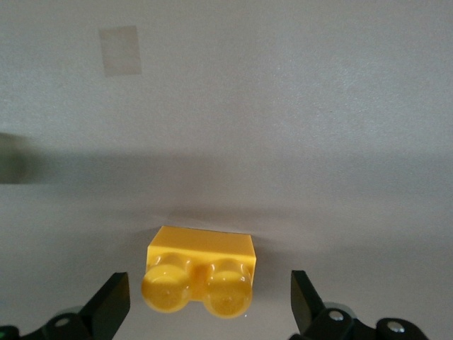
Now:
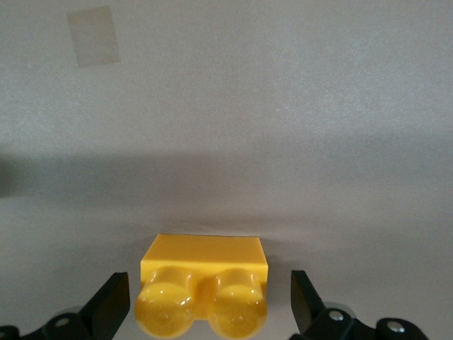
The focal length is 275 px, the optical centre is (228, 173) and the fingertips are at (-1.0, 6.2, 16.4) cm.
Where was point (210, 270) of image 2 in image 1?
[206, 258]
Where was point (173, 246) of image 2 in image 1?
[175, 236]
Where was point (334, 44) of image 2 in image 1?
[327, 72]
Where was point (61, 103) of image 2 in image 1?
[87, 106]
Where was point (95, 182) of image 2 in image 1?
[110, 176]
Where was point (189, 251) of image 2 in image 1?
[189, 242]
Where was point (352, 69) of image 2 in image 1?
[342, 94]
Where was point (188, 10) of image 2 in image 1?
[203, 34]
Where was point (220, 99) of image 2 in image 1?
[225, 112]
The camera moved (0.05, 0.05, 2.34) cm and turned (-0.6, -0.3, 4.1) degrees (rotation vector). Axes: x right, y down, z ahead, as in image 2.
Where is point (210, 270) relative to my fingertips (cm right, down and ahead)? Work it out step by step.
Match in image 1: (206, 258)
Lens distortion: small
Corrected for the turn = (206, 258) rotated by (0.6, 0.3, -4.1) degrees = (214, 256)
Parallax in y = 256 − 270 = -14 px
Pixels from centre = 256 − 173 = 83 px
Depth = (focal length × move down − pixels from centre × move ahead) ÷ parallax = (275 × 0.05 − 83 × 2.34) ÷ (-14) = (13.75 − 194.22) ÷ (-14) = -180.47 ÷ (-14) = 12.9 cm
Right of the camera = (x − centre x) × depth ÷ focal length = (210 − 228) × 12.9 ÷ 275 = -0.8 cm
Down from the camera = (y − centre y) × depth ÷ focal length = (270 − 173) × 12.9 ÷ 275 = 4.6 cm
From the fingertips = (right, down, depth) − fingertips = (-0.8, 4.6, 12.9) − (-1.0, 6.2, 16.4) = (0.2, -1.6, -3.5) cm
If I closed now, would that point be between the fingertips? no
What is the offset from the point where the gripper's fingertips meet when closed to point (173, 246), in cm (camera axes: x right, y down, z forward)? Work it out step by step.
Match in image 1: (175, 236)
Lens distortion: small, but the shift is too small to rely on once the turn is undone
Depth ≈ 15.2 cm
Right of the camera = (x − centre x) × depth ÷ focal length = (173 − 228) × 15.2 ÷ 275 = -3.0 cm
Down from the camera = (y − centre y) × depth ÷ focal length = (246 − 173) × 15.2 ÷ 275 = 4.0 cm
From the fingertips = (right, down, depth) − fingertips = (-3.0, 4.0, 15.2) − (-1.0, 6.2, 16.4) = (-2.0, -2.2, -1.2) cm
If I closed now, would that point be between the fingertips? no
